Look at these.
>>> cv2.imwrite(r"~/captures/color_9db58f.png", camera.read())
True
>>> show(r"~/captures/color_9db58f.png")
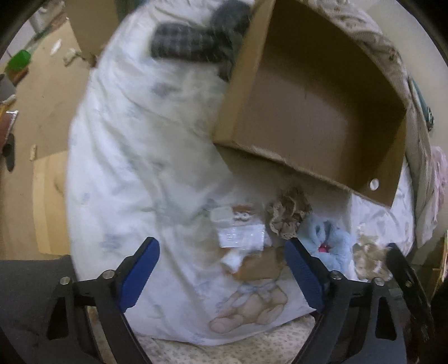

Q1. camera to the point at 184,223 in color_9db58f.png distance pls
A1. 7.0 inches.

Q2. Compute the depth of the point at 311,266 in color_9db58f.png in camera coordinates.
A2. 2.9 inches.

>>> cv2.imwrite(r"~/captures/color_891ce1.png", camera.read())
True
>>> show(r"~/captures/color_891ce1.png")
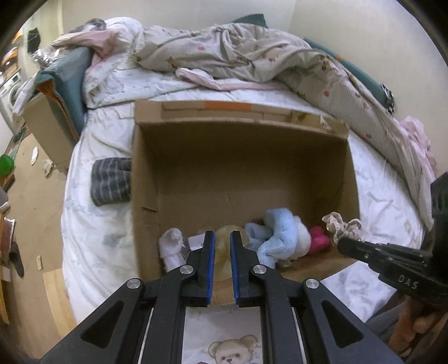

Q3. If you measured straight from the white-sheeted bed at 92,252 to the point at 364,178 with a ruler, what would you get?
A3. 25.9 inches.

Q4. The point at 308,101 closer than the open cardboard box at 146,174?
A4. No.

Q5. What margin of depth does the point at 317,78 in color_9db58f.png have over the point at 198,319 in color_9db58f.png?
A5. 1.4 inches.

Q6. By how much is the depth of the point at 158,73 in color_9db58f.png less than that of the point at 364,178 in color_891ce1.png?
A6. 7.4 inches.

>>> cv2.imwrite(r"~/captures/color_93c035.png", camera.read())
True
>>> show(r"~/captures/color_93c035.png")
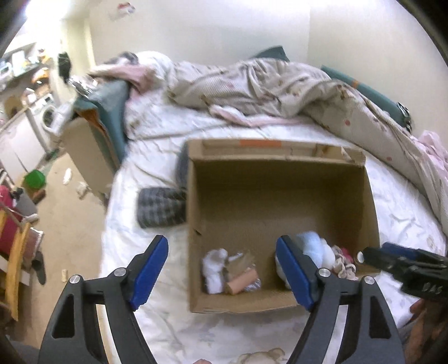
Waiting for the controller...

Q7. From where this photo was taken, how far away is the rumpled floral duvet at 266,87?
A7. 25.2 inches.

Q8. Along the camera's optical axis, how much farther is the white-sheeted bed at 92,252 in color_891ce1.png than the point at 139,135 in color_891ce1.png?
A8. 2.2 inches.

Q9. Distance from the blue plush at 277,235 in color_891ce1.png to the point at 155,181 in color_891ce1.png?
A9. 7.1 inches.

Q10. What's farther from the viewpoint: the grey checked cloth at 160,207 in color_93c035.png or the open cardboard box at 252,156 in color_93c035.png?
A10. The grey checked cloth.

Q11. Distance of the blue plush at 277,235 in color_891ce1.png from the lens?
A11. 7.8 inches.

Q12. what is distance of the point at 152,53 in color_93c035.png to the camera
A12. 33.4 inches.

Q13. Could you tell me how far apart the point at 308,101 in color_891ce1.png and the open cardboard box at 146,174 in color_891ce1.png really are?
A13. 26.7 inches.

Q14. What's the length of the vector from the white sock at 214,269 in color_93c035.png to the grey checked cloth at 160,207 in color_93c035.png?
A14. 6.4 inches.

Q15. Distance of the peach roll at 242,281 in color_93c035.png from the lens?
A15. 9.0 inches.

